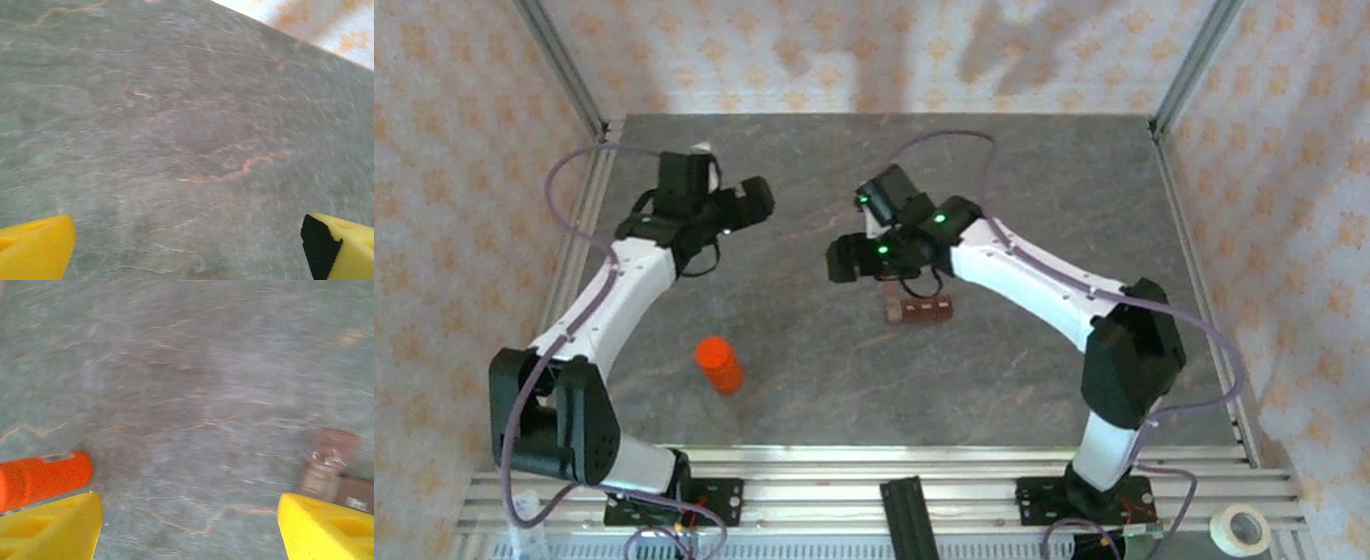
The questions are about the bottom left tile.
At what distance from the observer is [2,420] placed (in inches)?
15.85

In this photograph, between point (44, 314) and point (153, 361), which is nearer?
point (153, 361)

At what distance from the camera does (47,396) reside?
355 millimetres

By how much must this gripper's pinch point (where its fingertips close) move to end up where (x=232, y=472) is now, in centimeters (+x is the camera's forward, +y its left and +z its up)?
(14.6, -4.5, -2.2)

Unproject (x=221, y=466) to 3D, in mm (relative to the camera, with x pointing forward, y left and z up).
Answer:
(244, -34, -52)

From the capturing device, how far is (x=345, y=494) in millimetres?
181

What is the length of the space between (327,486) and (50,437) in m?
0.373

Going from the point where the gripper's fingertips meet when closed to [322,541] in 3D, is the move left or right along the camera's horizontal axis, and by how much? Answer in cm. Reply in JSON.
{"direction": "right", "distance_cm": 3.7}

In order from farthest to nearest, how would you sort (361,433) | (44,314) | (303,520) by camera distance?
(44,314) → (361,433) → (303,520)

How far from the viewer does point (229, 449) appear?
241 millimetres

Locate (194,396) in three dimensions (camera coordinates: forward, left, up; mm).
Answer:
(257, -6, 24)

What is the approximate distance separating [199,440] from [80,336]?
23.3cm

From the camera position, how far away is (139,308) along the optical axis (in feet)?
0.943

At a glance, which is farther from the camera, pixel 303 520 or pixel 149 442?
pixel 149 442

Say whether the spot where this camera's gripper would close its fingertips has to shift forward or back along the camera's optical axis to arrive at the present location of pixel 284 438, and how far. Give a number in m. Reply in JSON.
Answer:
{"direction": "forward", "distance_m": 0.127}

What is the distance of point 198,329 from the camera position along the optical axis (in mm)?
256

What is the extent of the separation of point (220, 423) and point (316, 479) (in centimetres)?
10.5

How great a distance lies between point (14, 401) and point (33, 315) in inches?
5.83

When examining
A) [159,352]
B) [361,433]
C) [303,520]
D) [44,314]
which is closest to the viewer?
[303,520]

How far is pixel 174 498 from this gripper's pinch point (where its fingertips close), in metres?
0.183

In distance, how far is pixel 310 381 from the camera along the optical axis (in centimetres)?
21.1

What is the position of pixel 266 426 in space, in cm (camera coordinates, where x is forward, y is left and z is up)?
(22.7, -7.6, -0.8)

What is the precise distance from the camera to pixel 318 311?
20.9cm

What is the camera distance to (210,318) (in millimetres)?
250

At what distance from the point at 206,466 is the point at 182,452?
0.032 metres

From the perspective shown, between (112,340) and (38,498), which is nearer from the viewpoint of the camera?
(38,498)

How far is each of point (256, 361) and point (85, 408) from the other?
0.239 m
